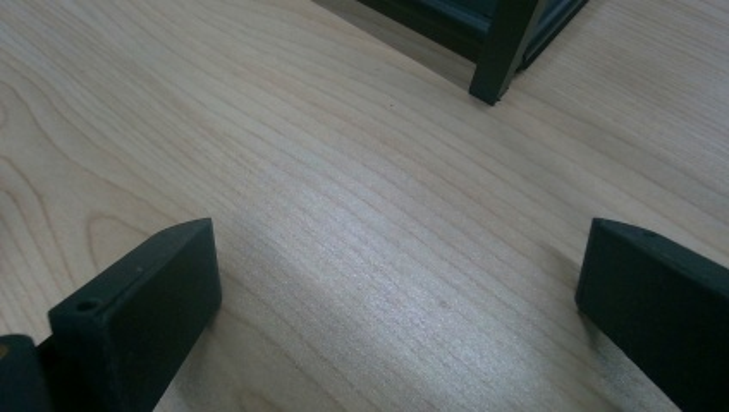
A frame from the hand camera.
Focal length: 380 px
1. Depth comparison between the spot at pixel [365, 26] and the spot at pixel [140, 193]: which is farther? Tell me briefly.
The more distant is the spot at pixel [365, 26].
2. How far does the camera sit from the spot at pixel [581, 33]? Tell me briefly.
Its depth is about 13.2 centimetres.
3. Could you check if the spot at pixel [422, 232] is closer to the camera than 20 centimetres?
Yes.
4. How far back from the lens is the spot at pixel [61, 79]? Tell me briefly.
12.6 centimetres from the camera.
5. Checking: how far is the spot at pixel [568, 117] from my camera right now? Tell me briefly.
Looks like 11.5 centimetres.
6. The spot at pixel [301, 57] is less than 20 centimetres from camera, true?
Yes.
